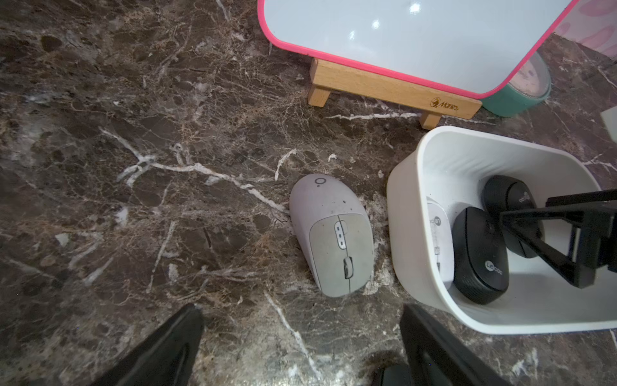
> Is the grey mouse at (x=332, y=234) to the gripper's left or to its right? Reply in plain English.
In the photo, the grey mouse at (x=332, y=234) is found to the right of the gripper.
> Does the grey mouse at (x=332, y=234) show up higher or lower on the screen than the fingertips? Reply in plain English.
The grey mouse at (x=332, y=234) is higher in the image.
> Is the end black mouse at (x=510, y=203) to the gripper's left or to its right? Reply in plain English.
In the photo, the end black mouse at (x=510, y=203) is found to the right of the gripper.
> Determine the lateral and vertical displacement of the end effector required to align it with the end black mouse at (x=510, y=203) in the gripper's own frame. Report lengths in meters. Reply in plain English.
To line the gripper up with the end black mouse at (x=510, y=203) in its own frame, it should move 0.240 m to the right and 0.034 m down.
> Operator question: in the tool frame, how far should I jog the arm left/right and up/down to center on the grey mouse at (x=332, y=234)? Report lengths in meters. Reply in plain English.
To center the grey mouse at (x=332, y=234) on the tool axis, the gripper moves 0.025 m to the right and 0.021 m down.
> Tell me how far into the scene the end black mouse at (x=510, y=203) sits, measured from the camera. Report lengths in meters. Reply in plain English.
The estimated depth of the end black mouse at (x=510, y=203) from the camera is 0.247 m.
